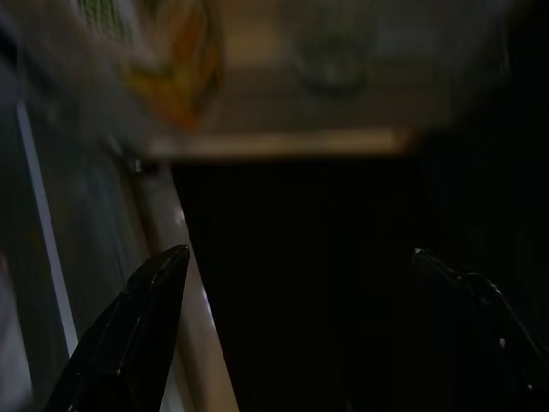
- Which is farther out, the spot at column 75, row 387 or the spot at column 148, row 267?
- the spot at column 148, row 267
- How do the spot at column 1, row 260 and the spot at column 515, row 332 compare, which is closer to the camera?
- the spot at column 515, row 332
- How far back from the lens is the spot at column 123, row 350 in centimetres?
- 6.9 cm
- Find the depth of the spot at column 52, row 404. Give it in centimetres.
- 6.3 cm
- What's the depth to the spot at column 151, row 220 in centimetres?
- 62.1 cm
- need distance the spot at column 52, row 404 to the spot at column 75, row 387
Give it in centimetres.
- 0.4 cm
